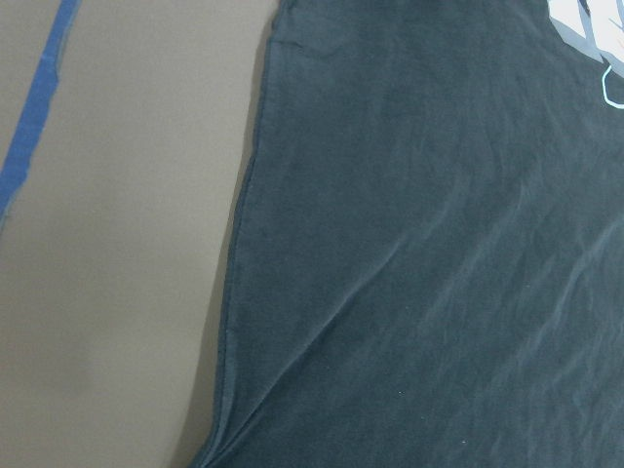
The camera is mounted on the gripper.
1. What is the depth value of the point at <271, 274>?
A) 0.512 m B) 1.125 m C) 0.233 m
C
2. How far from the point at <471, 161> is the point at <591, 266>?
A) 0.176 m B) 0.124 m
B
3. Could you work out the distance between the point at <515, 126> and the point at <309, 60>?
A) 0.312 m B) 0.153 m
B
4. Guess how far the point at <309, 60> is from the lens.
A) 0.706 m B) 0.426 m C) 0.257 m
C
